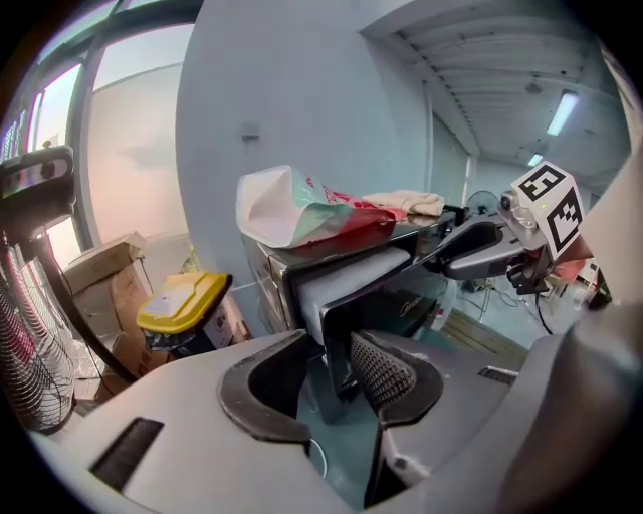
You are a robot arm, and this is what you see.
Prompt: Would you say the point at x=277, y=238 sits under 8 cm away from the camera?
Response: No.

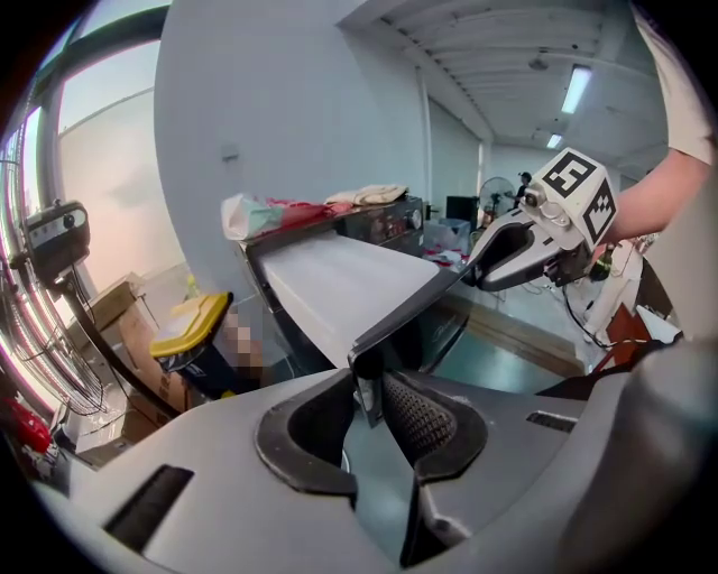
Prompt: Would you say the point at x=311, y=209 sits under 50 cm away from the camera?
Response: Yes.

